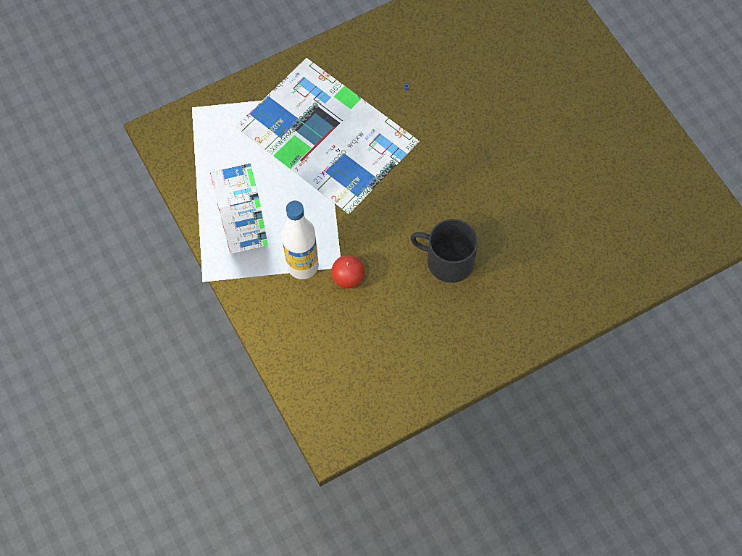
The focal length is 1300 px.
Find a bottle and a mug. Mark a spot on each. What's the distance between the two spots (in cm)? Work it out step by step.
Bottle: pixel (299, 242), depth ~ 228.5 cm
Mug: pixel (449, 250), depth ~ 243.6 cm
Offset across the image ~ 27.3 cm
Depth offset = 243.6 - 228.5 = 15.1 cm
Total distance = sqrt(offset across the image**2 + depth offset**2) = sqrt(27.3**2 + 15.1**2) = 31.2 cm
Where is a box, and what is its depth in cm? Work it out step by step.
Pixel: (239, 208)
Opposite edges: (220, 213), (259, 203)
Size in the image = sqrt((259 - 220)**2 + (213 - 203)**2) = 40 px
Actual size ~ 7.1 cm
Depth = focal length * actual size / size in the image = 1300 * 7.1 / 40 = 230.8 cm
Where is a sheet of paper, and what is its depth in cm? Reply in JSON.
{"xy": [327, 135], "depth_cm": 254.3}
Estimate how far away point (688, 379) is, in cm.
308.7
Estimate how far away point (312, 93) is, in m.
2.583
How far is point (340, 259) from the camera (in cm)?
237.7
